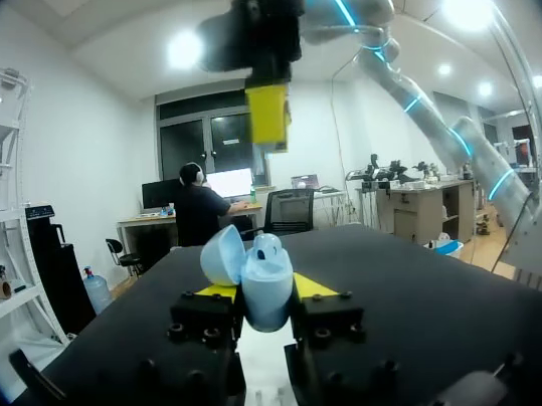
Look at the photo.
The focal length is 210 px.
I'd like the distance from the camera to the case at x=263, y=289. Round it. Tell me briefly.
Looks like 0.09 m.
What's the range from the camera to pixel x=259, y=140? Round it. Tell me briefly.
Around 0.14 m.
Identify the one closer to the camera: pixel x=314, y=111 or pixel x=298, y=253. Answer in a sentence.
Pixel x=298, y=253 is nearer.
